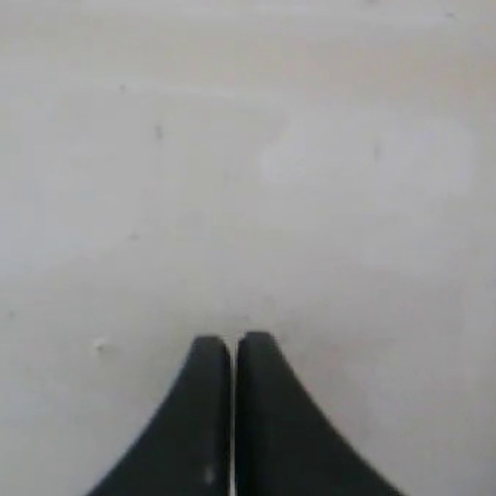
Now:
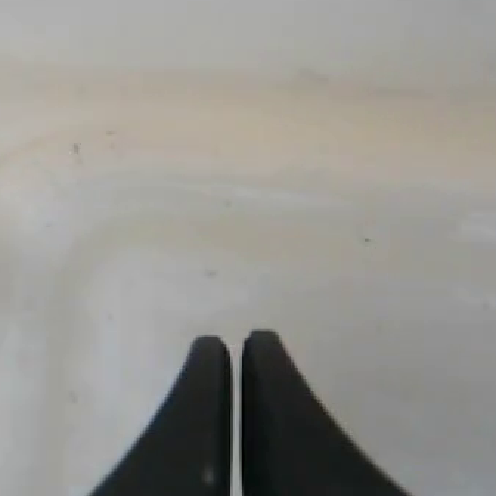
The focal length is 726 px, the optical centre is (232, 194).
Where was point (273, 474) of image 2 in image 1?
on the gripper
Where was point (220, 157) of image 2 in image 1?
out of view
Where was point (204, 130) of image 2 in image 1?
out of view
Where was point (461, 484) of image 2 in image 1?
[64, 318]
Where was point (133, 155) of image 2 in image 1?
out of view
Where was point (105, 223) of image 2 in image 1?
out of view
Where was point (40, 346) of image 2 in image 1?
out of view
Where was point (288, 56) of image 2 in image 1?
out of view
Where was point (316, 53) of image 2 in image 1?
out of view
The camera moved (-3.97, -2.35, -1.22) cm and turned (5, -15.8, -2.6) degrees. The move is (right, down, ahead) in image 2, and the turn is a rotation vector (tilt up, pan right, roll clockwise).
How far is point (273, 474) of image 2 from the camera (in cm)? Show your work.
Match in image 1: it moves with the camera, so can't triangulate
Estimated depth ≈ 7.8 cm
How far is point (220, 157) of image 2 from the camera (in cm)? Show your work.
Match in image 1: out of view, so can't triangulate
Estimated depth ≈ 15.2 cm
